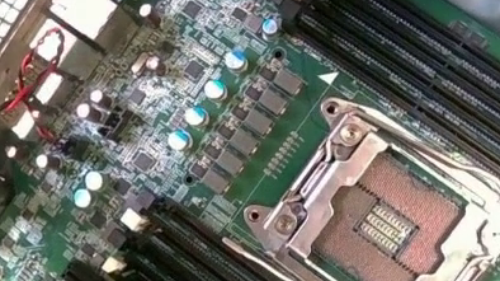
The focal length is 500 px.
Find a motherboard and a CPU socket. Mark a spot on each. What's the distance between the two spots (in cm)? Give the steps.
Motherboard: pixel (260, 153), depth ≈ 21.5 cm
CPU socket: pixel (390, 226), depth ≈ 20.7 cm
Gap in the image plane ≈ 6.2 cm
Depth gap = 21.5 − 20.7 = 0.8 cm
Distance = √(gap in the image plane² + depth gap²) = √(6.2² + 0.8²) = 6.3 cm
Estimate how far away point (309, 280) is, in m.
0.211
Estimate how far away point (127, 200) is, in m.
0.217
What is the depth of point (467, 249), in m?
0.198
